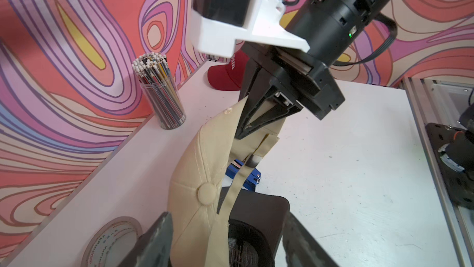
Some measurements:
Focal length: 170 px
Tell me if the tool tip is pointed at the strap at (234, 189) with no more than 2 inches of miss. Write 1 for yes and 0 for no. 0
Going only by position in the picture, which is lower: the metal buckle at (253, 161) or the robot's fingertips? the robot's fingertips
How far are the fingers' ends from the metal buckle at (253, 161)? 5.8 inches
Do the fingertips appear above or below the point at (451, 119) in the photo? below
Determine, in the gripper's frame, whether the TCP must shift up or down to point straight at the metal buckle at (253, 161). down
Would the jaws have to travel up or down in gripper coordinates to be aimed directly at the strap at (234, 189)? down
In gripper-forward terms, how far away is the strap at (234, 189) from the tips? 4.5 inches
